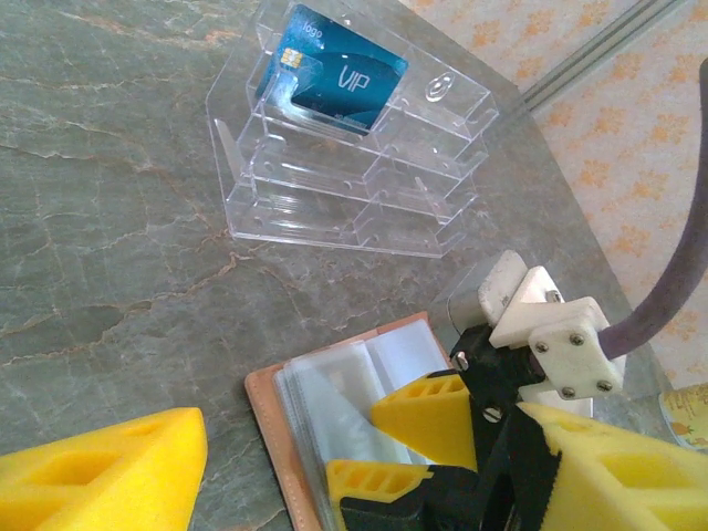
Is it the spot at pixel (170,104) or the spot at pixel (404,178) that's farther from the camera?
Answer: spot at pixel (404,178)
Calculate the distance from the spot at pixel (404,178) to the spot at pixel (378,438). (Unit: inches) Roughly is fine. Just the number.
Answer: 7
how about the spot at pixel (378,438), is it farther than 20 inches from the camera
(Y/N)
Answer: N
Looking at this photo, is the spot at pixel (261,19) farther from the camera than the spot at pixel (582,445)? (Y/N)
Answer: Y
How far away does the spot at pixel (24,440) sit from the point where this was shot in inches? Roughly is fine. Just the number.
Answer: 6
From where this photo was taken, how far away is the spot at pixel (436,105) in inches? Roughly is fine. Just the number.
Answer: 13
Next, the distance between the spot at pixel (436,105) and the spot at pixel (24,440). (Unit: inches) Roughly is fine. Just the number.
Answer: 12
